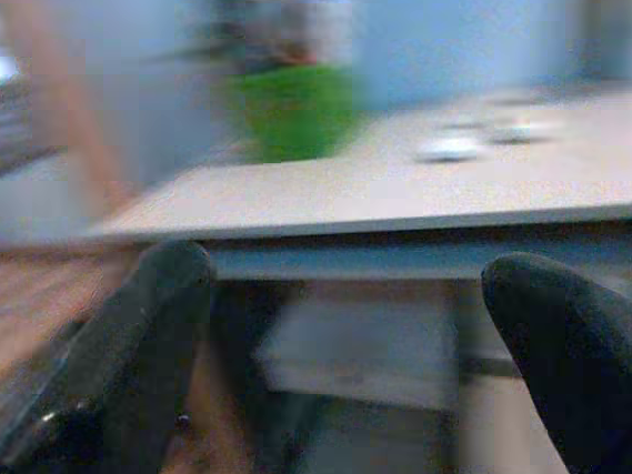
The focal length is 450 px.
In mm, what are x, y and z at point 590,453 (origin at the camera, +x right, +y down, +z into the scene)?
(43, 34, 70)

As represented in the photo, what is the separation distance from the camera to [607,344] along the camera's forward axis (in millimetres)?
66

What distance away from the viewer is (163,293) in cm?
7.5

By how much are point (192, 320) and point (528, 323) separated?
64mm

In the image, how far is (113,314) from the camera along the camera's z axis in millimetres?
70

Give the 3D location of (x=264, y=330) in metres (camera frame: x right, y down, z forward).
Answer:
(-0.096, 0.177, 0.861)

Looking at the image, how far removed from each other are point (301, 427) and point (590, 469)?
3.141ft

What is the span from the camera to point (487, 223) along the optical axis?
0.398 m

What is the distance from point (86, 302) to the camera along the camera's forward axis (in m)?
0.570

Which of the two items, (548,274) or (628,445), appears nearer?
(628,445)

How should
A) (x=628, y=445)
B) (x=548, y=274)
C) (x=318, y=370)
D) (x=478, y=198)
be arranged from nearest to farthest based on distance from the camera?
(x=628, y=445) → (x=548, y=274) → (x=478, y=198) → (x=318, y=370)

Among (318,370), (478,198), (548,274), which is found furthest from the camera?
(318,370)

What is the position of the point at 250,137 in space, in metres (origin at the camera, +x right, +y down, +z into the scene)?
(-0.106, -0.163, 0.736)

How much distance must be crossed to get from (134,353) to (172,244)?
0.113 ft

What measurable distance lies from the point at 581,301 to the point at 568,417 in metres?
0.019

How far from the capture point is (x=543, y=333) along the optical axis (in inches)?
3.16

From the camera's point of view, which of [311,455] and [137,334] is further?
[311,455]

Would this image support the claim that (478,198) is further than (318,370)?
No

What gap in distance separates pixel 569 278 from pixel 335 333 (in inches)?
32.40

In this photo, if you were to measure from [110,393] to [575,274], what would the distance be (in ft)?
0.259

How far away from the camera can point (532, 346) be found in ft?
0.277

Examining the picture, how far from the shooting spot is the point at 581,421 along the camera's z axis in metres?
0.071

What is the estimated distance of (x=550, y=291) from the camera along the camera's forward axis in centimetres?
8.0
